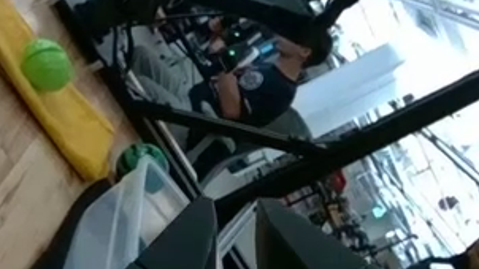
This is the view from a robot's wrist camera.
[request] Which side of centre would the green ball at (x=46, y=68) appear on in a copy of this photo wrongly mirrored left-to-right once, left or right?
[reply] right
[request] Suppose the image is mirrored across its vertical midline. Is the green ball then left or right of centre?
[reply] right
